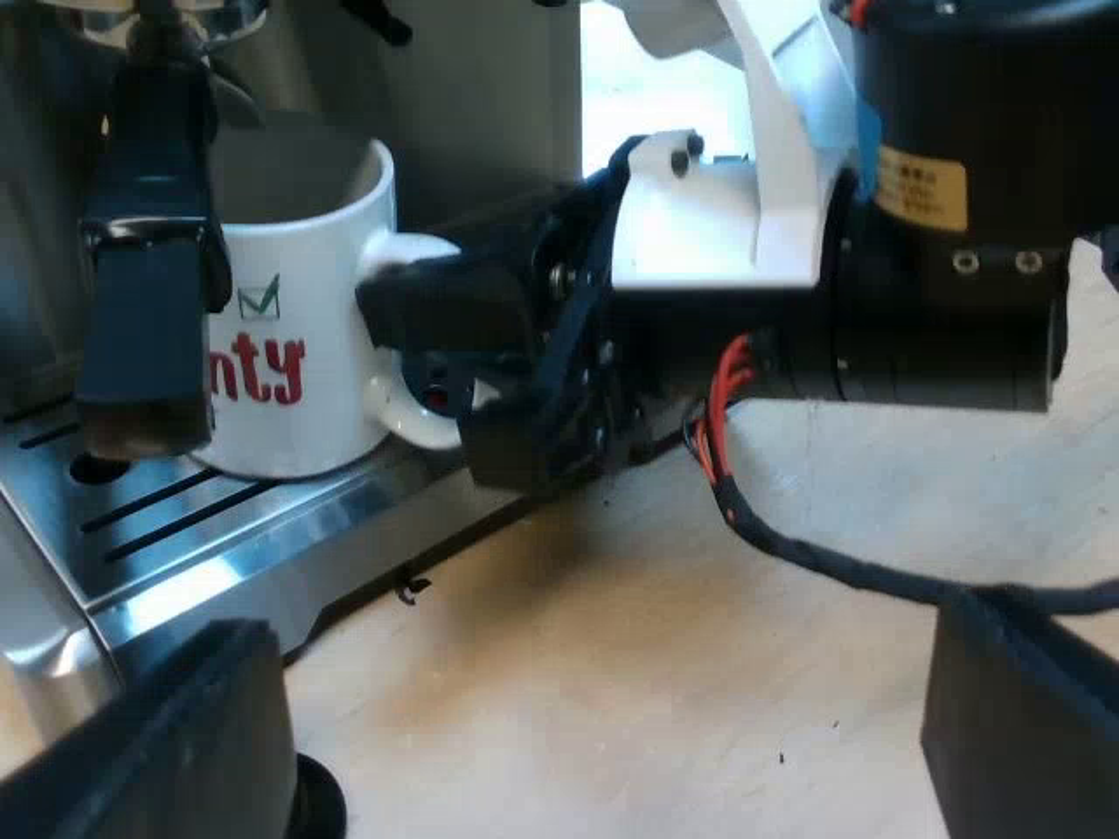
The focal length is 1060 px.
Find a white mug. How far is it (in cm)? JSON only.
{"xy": [308, 397], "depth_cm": 32.8}
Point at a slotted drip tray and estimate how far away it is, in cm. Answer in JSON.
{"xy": [118, 528], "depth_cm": 33.0}
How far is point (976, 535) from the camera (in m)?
0.448
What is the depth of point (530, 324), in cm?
27.0
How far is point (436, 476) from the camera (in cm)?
36.8
